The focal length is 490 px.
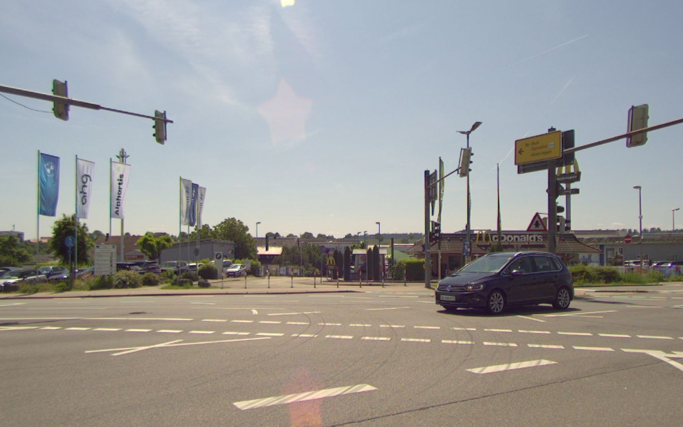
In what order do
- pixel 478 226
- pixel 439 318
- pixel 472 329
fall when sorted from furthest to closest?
pixel 478 226 > pixel 439 318 > pixel 472 329

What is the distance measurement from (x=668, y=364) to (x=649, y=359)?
29 cm

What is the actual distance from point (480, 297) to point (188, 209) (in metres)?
32.6

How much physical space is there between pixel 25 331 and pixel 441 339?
7.12m

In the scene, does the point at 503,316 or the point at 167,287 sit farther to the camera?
the point at 167,287

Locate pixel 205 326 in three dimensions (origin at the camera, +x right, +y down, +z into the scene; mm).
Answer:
(-2629, 2092, 9142)

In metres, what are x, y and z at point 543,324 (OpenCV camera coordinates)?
(4.00, 2.14, 9.81)

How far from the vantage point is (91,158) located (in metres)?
31.1

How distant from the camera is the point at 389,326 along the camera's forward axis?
9.23 metres

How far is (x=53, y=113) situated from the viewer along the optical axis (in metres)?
13.4

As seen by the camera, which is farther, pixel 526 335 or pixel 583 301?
pixel 583 301

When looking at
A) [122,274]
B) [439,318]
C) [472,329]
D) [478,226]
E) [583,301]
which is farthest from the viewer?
[478,226]

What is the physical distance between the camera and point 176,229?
38.0 metres

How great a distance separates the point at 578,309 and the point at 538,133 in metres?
9.39

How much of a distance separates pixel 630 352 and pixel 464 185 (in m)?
21.7

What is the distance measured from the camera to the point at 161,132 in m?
16.1

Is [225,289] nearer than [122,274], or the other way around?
[225,289]

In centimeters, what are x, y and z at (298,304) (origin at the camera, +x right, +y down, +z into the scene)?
(-128, 256, 1411)

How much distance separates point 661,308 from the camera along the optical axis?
42.7ft

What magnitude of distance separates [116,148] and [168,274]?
14.9 m

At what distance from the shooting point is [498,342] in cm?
756

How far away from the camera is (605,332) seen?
888cm

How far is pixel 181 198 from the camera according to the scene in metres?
38.7
